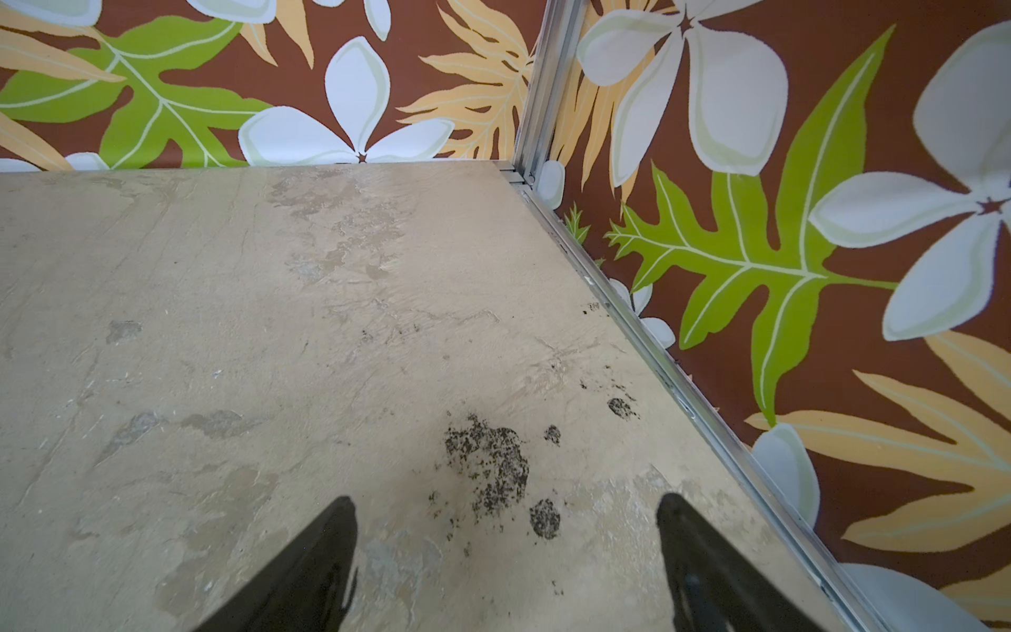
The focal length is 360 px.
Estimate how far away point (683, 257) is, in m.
0.339
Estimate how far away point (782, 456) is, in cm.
29.2
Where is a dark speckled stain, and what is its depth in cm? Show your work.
Pixel: (487, 460)
Endpoints: (464, 474), (520, 446)
Span in pixels = sqrt((520 - 464)**2 + (474 - 446)**2) = 63 px
True span ~ 3.8 cm
Depth = focal length * true span / span in pixels = 360 * 3.8 / 63 = 21.7 cm
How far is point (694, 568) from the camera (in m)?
0.073
